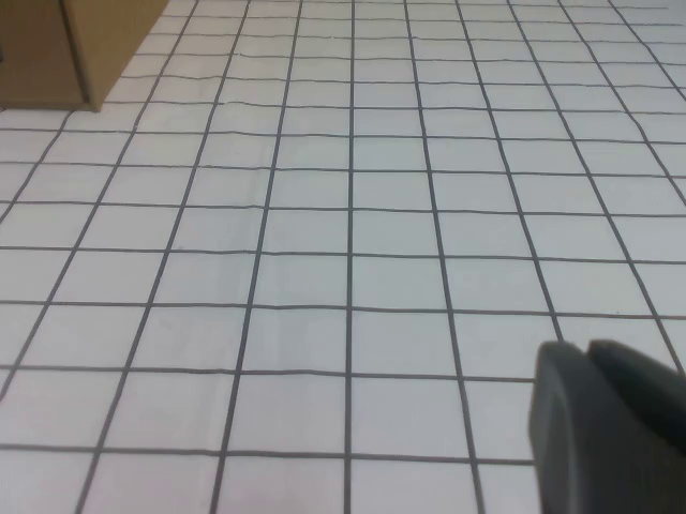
Please report the distance between the lens and the spot at pixel (184, 136). [cm] No need to be exact.
about 42cm
Can you measure the spot at pixel (144, 304) to the spot at pixel (403, 471)? [cm] No need to be exact.
about 15cm
Which is more close to camera, the spot at pixel (578, 94) or the spot at pixel (334, 427)?
the spot at pixel (334, 427)
The spot at pixel (230, 305) and the spot at pixel (294, 178): which of them is farther from the lens?
the spot at pixel (294, 178)
When you look at this photo, can you tell me which of the two, the spot at pixel (403, 471) or the spot at pixel (144, 304), is positioned farther away from the camera that took it?
the spot at pixel (144, 304)
What is the true 3D distance from the spot at pixel (230, 305) to the spot at pixel (184, 136)? [cm] No need to be exact.
about 16cm
